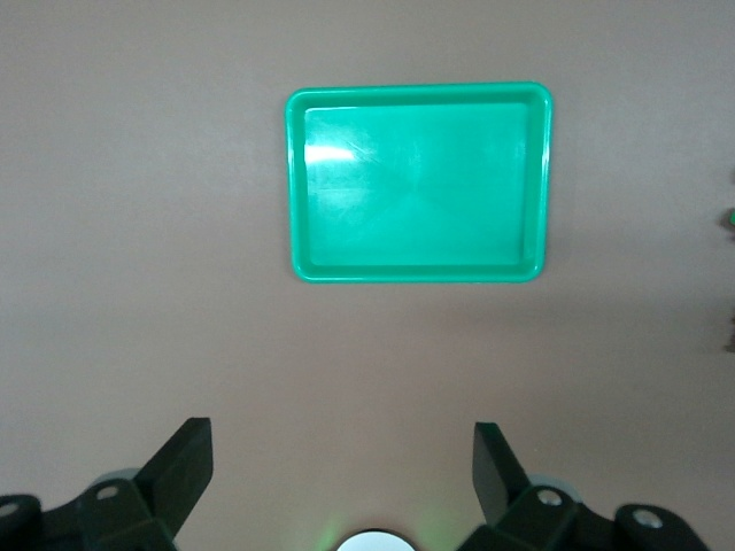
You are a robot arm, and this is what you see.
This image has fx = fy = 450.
Operator: Before the grasp: does the green tray at x=419, y=183 fit within a 60 centimeters grip aperture? (Y/N)
Robot: Y
Operator: The green tray at x=419, y=183 — depth? Give it in cm. Answer in a sentence.
Robot: I'd estimate 60.2 centimeters.
